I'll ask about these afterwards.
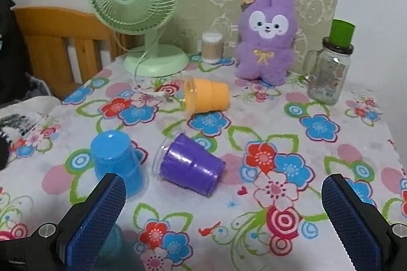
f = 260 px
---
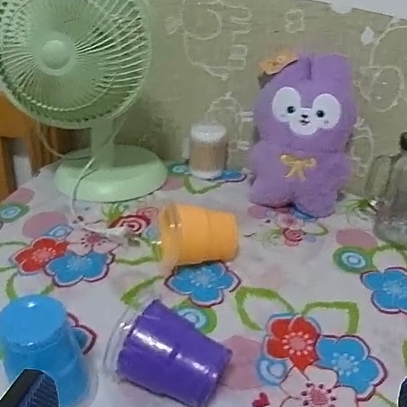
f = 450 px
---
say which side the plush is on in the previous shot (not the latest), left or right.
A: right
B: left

A: right

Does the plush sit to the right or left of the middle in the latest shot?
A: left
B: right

B: right

